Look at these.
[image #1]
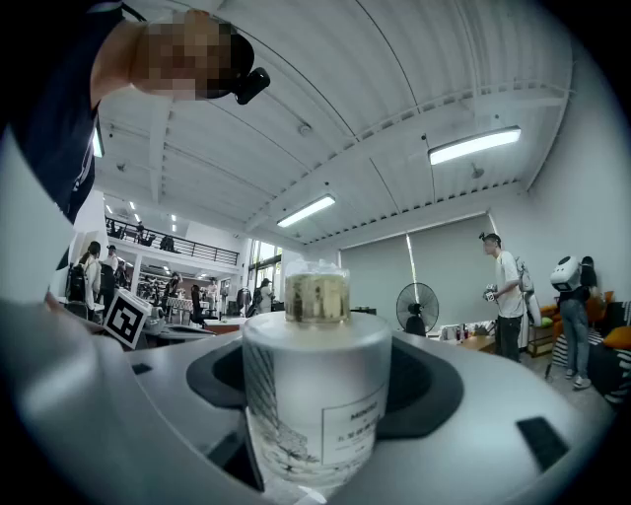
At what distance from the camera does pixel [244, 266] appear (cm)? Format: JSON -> {"estimate_cm": 715}
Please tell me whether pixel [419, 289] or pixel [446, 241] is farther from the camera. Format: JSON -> {"estimate": "pixel [446, 241]"}
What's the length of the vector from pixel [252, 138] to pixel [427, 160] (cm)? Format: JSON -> {"estimate_cm": 227}
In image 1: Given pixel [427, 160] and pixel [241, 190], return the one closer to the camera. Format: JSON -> {"estimate": "pixel [427, 160]"}
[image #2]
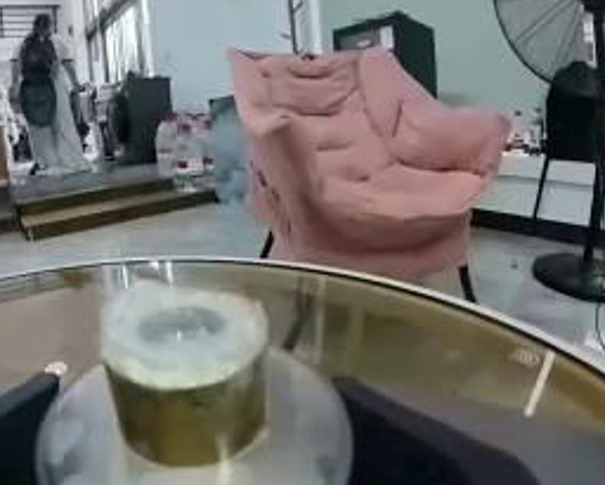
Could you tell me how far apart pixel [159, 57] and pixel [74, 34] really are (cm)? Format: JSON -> {"estimate_cm": 361}
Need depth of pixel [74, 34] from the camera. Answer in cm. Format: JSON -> {"estimate_cm": 536}
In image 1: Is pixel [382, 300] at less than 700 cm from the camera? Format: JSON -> {"estimate": true}
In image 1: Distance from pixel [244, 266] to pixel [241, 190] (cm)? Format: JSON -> {"estimate_cm": 575}
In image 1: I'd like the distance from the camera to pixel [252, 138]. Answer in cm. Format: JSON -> {"estimate_cm": 138}
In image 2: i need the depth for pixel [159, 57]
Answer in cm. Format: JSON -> {"estimate_cm": 384}
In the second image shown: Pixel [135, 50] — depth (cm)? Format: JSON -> {"estimate_cm": 461}
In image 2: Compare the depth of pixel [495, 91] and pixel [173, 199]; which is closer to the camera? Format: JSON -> {"estimate": "pixel [495, 91]"}
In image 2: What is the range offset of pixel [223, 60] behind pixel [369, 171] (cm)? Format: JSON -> {"estimate_cm": 197}
